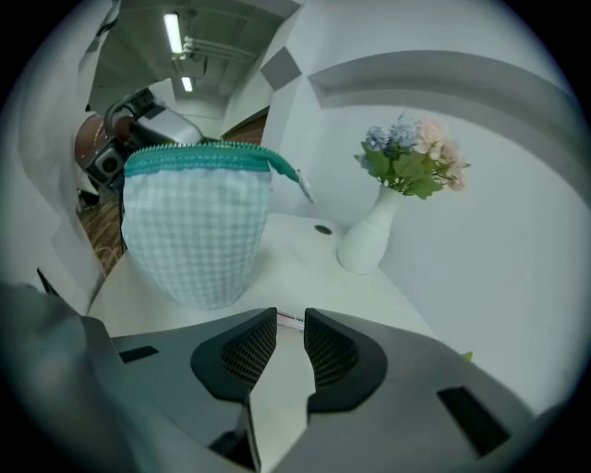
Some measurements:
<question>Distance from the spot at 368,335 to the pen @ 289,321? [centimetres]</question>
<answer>roughly 12.3 cm</answer>
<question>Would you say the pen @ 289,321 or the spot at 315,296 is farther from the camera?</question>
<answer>the spot at 315,296</answer>
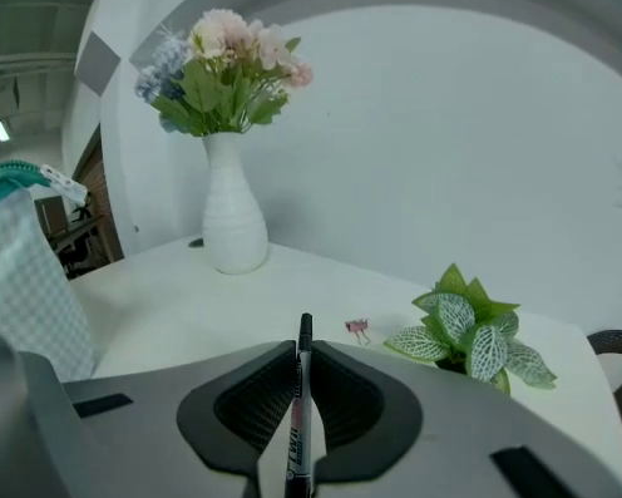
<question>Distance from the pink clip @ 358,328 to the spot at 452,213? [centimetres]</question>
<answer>roughly 35.7 cm</answer>
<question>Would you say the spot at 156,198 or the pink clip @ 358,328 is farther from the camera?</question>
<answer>the spot at 156,198</answer>
